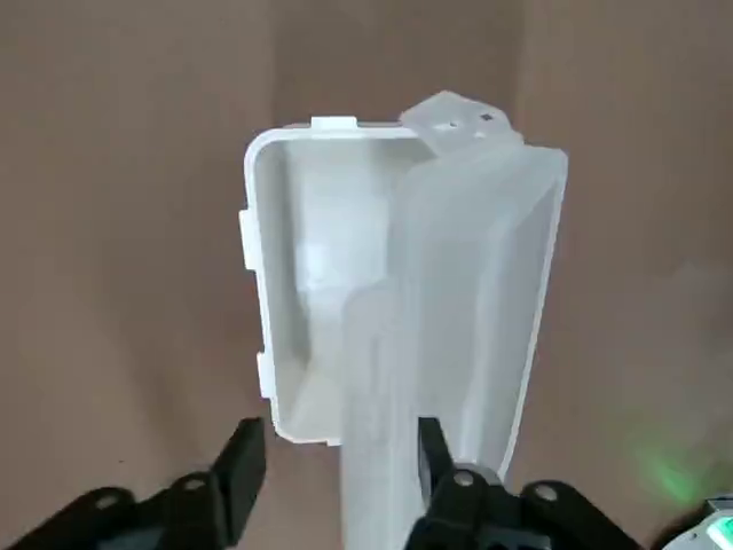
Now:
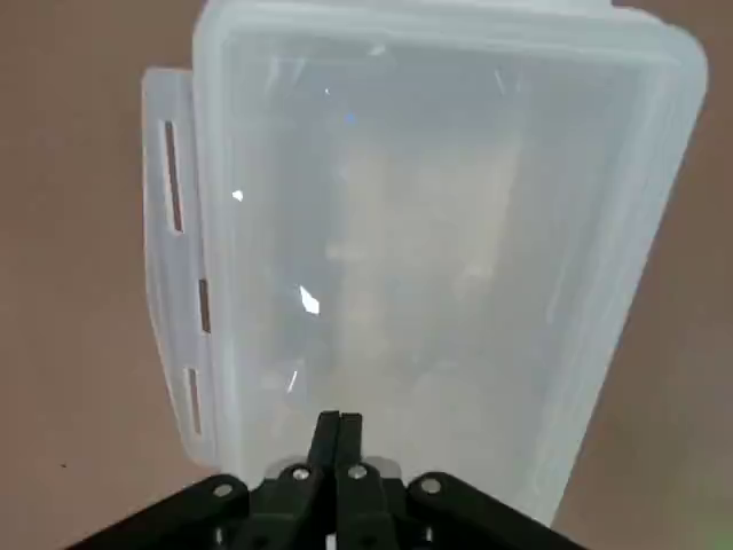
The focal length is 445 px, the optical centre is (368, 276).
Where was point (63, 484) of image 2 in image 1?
[123, 476]
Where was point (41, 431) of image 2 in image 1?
[104, 436]
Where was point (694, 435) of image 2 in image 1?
[597, 370]
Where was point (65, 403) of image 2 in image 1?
[122, 411]
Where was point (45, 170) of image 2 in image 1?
[100, 236]
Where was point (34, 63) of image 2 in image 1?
[91, 163]
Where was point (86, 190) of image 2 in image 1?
[132, 248]
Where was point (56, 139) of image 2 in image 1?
[108, 213]
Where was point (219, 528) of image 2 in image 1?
on the gripper
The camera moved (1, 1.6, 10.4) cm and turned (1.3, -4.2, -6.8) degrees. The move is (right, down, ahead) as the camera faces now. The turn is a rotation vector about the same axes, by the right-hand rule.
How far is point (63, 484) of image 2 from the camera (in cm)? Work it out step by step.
In image 1: (123, 476)
Lens distortion: small
Corrected for the turn = (123, 476) rotated by (-1.3, 4.2, 6.8) degrees = (140, 452)
Disparity in x = 140 - 63 = 77 px
Pixels from centre = 140 - 368 = -228 px
Depth = (focal length × move right - pixels from centre × move ahead) / disparity = (445 × 1 - (-228) × 10.4) / 77 = (445 - (-2371.2)) / 77 = 2816.2 / 77 = 36.6 cm
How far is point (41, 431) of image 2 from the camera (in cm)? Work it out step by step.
In image 1: (104, 436)
Lens distortion: small
Corrected for the turn = (104, 436) rotated by (-1.3, 4.2, 6.8) degrees = (128, 411)
Disparity in x = 128 - 41 = 87 px
Pixels from centre = 128 - 368 = -240 px
Depth = (focal length × move right - pixels from centre × move ahead) / disparity = (445 × 1 - (-240) × 10.4) / 87 = (445 - (-2496)) / 87 = 2941 / 87 = 33.8 cm
